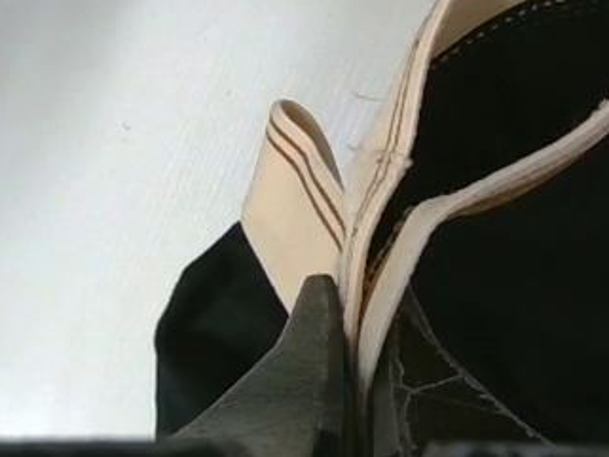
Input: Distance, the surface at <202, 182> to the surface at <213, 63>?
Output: About 4.9 centimeters, straight-line.
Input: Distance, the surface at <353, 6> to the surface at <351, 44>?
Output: About 1.4 centimeters, straight-line.
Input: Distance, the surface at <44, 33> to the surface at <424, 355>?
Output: About 34.6 centimeters, straight-line.
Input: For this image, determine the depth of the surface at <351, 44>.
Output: The depth is 30.0 centimeters.
